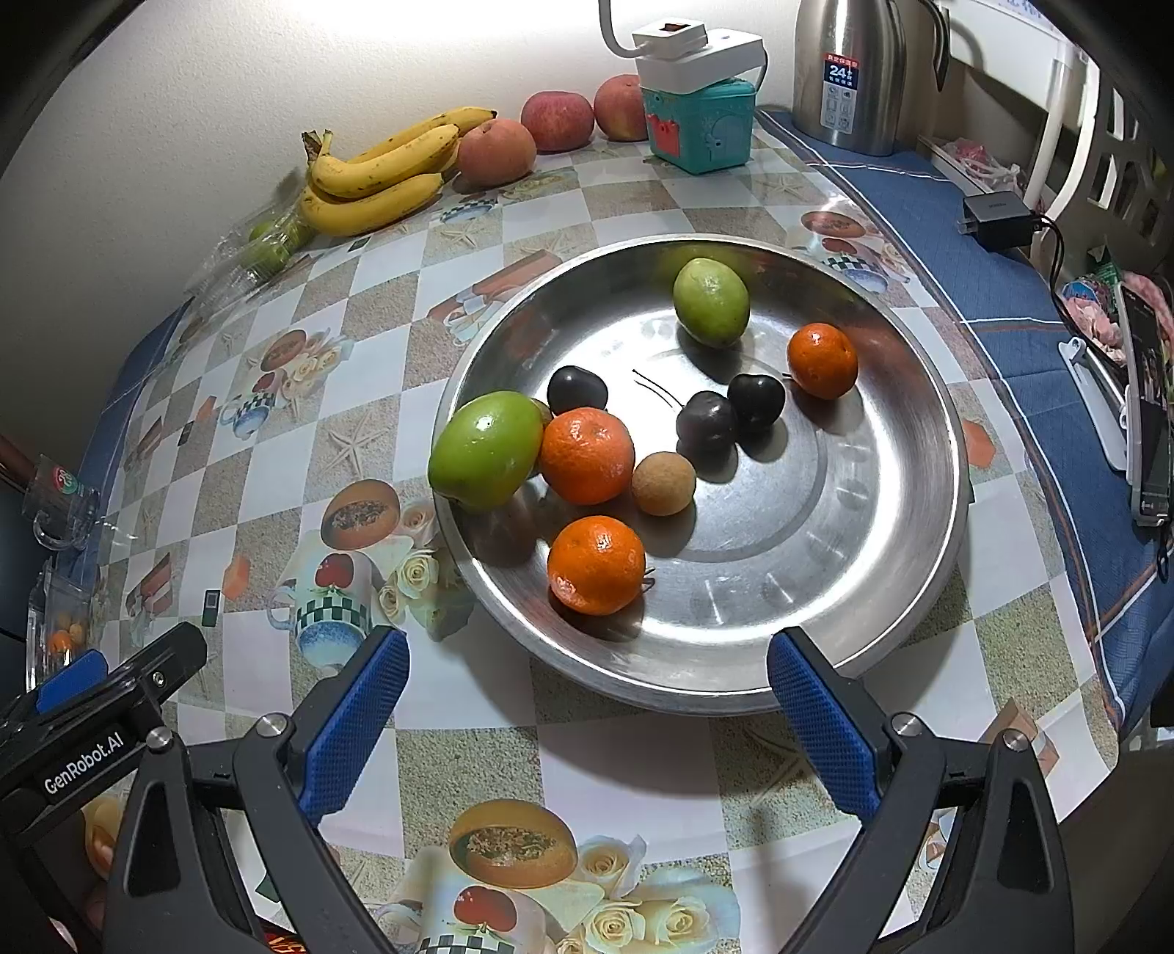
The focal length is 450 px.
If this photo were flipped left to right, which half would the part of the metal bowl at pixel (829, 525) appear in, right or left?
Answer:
left
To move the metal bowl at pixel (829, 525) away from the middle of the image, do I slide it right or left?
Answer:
right
